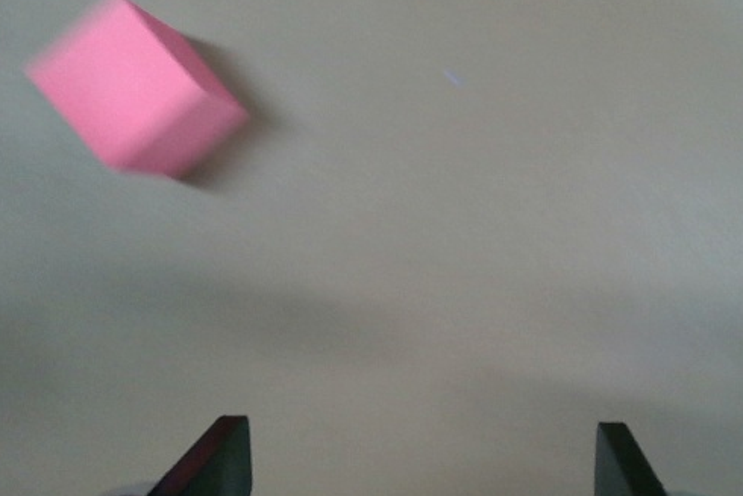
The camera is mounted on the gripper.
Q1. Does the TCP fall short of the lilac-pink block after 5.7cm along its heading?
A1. Yes

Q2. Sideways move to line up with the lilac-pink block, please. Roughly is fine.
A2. Left 15cm

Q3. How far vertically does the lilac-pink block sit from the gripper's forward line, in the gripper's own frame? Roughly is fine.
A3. Up 13cm

